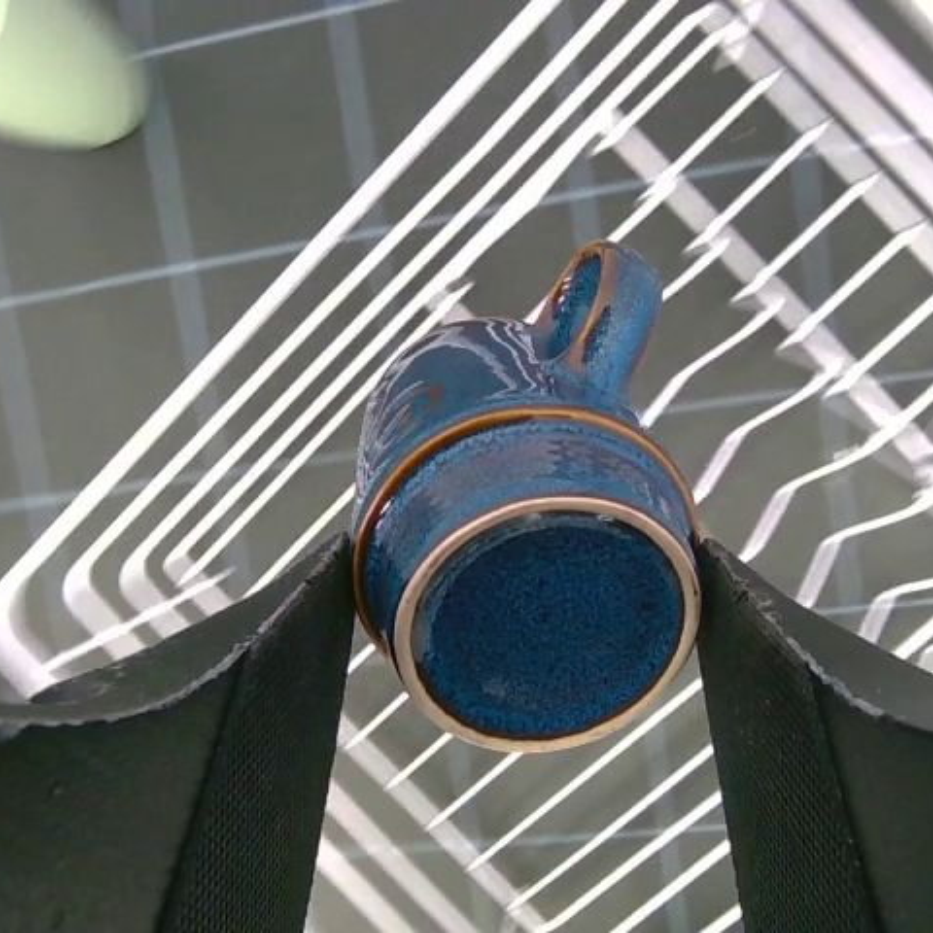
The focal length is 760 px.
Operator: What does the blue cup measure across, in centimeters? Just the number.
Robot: 5.8
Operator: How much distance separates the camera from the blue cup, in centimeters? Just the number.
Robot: 11.5
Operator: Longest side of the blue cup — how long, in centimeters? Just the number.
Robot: 8.6
